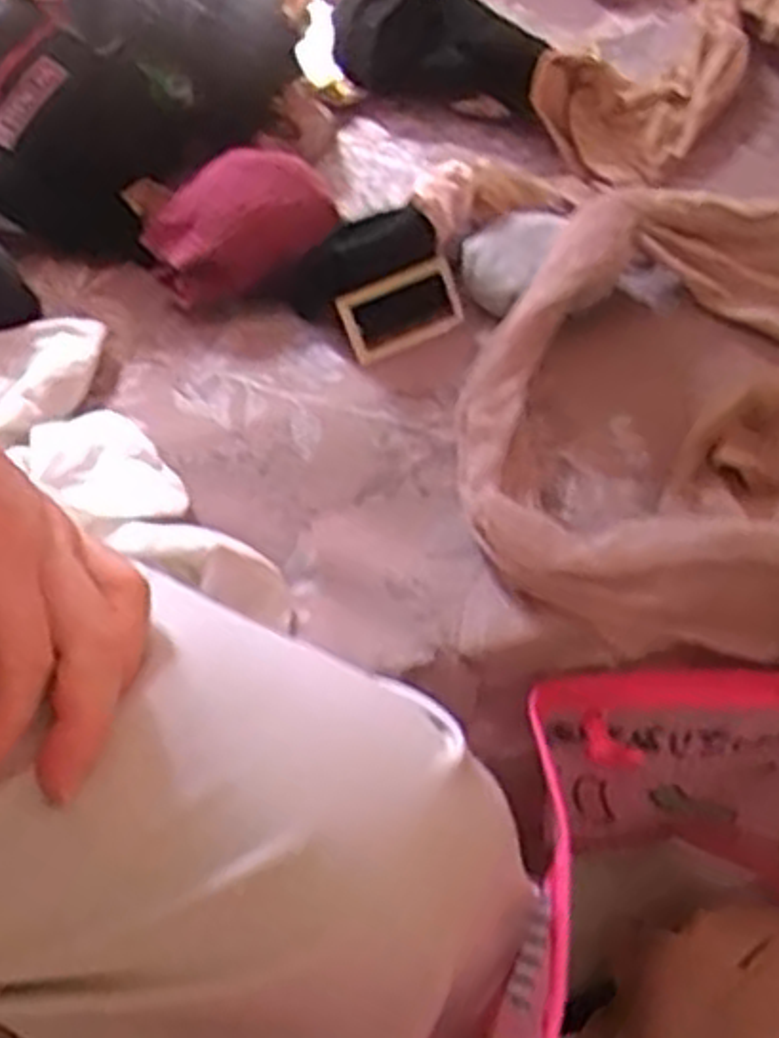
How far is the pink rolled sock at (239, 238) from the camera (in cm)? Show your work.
Edge pixels: (161, 278), (315, 169)
Real size ≈ 9.1 cm
Size in pixels = √((315 − 161)² + (278 − 169)²) = 189 px
Focal length ≈ 1130 px
Distance from the camera = focal length × real size ÷ size in pixels = 1130 × 9.1 ÷ 189 = 54.4 cm
